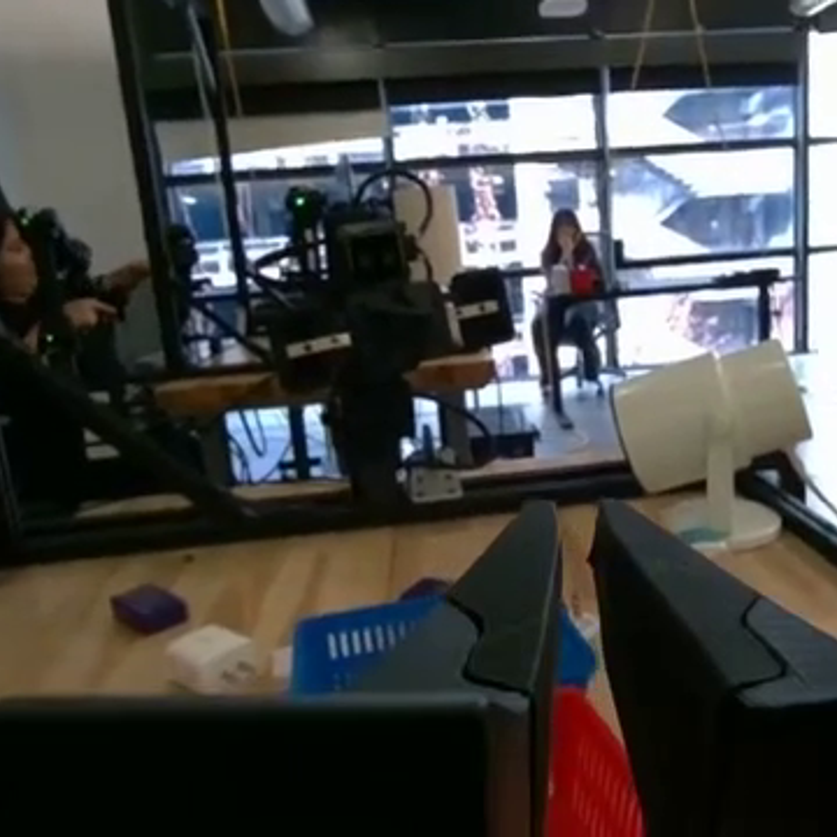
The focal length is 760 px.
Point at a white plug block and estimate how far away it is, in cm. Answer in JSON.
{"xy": [212, 654], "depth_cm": 48.2}
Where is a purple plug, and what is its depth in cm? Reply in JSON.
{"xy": [152, 607], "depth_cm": 57.7}
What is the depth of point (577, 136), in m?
4.255
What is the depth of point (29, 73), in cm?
324.6
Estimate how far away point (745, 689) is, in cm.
5.8
